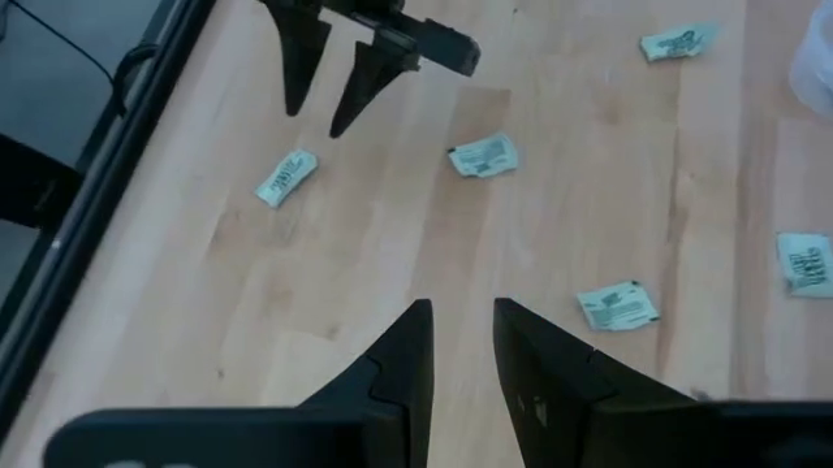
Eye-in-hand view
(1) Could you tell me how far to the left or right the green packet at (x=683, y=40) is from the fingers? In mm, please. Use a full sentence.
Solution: For the fingers to line up with the green packet at (x=683, y=40), the hand should shift 222 millimetres to the right.
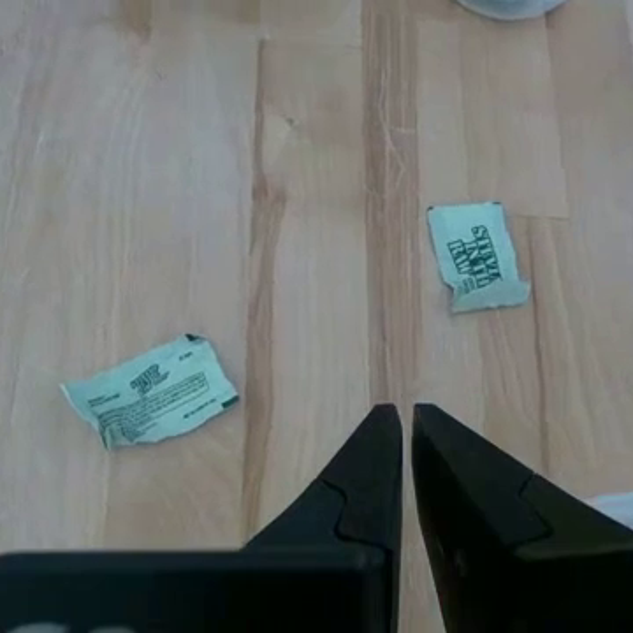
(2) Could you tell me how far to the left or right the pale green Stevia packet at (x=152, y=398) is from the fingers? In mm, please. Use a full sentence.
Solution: For the fingers to line up with the pale green Stevia packet at (x=152, y=398), the hand should shift 81 millimetres to the left.
